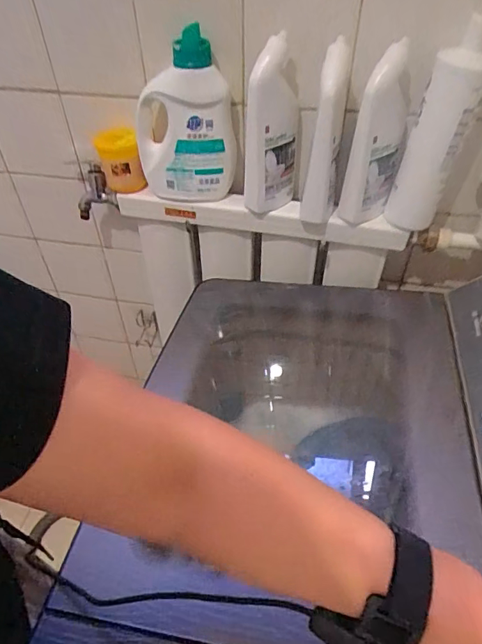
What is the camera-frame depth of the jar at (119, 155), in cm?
75.5
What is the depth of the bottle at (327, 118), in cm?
62.6
